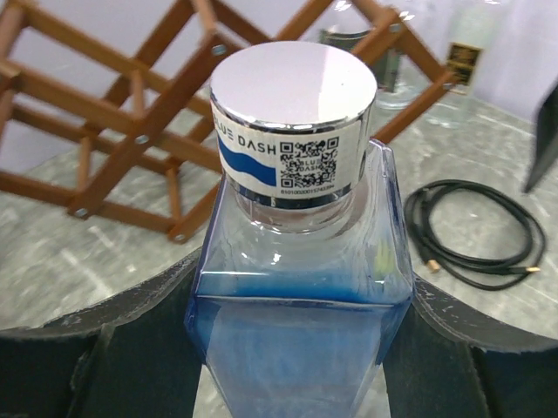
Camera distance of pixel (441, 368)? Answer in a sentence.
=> Its depth is about 2.6 inches.
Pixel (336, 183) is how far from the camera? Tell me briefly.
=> 3.1 inches.
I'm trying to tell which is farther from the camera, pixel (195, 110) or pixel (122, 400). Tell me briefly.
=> Pixel (195, 110), by depth.
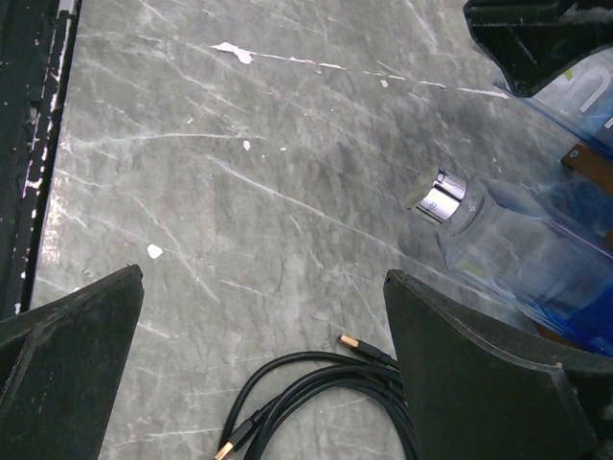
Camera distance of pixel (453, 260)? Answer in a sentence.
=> Its depth is about 10.7 inches.
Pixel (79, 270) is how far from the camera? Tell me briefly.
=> 10.3 inches.
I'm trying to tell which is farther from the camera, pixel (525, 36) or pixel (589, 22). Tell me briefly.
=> Pixel (525, 36), by depth.
